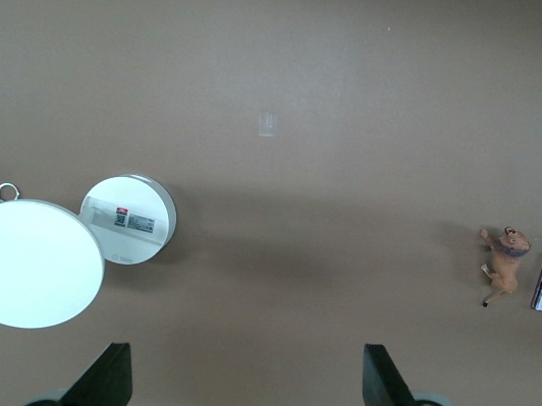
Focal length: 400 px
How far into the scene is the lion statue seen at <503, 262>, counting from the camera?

approx. 50.2 centimetres

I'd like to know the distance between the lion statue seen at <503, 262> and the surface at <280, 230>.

approx. 29.2 centimetres

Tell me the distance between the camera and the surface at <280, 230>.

approx. 54.7 centimetres

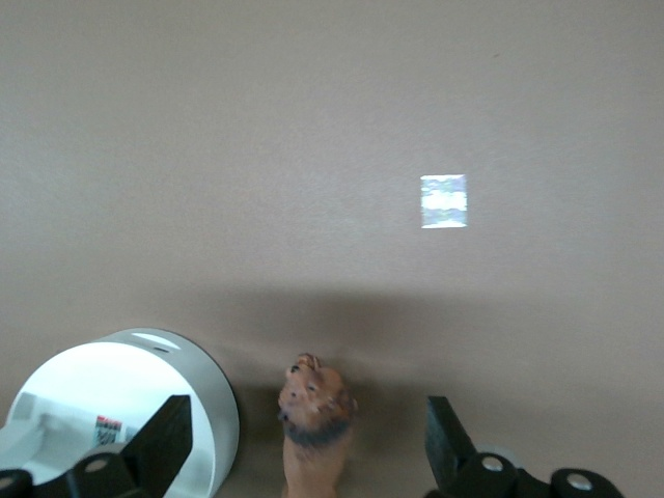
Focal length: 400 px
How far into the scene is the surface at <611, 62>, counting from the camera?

approx. 22.0 centimetres

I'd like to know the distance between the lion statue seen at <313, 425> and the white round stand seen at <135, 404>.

approx. 10.6 centimetres

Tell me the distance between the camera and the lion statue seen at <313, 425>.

approx. 16.6 centimetres

